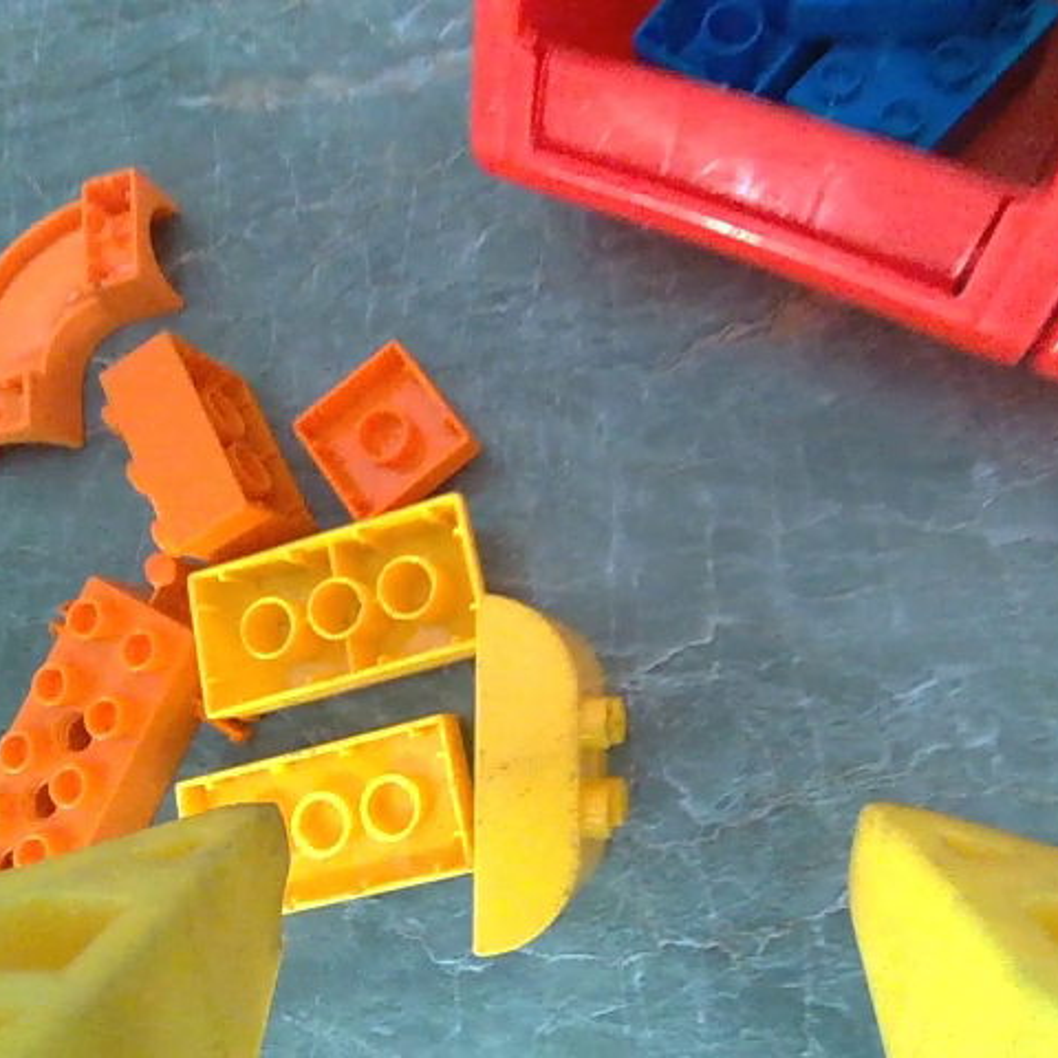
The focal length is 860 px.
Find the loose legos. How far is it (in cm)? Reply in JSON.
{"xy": [329, 607], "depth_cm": 18.2}
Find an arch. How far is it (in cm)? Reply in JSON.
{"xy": [54, 309], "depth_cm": 22.3}
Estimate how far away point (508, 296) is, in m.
0.209
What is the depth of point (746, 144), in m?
0.158
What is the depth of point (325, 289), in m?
0.221
